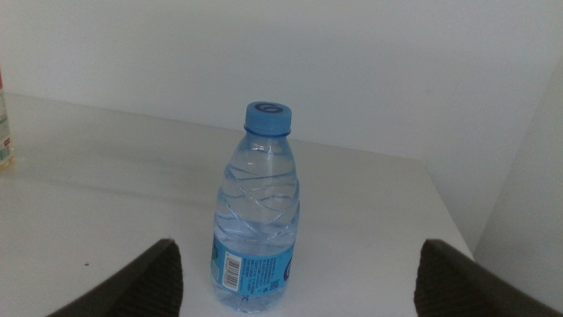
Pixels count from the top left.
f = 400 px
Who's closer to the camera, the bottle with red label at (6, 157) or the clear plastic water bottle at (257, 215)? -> From the camera's viewpoint, the closer of the bottle with red label at (6, 157) and the clear plastic water bottle at (257, 215) is the clear plastic water bottle.
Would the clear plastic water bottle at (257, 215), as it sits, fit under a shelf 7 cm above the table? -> No
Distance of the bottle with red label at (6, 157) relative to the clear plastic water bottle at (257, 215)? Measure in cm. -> The estimated distance from the bottle with red label at (6, 157) to the clear plastic water bottle at (257, 215) is 35.4 cm.
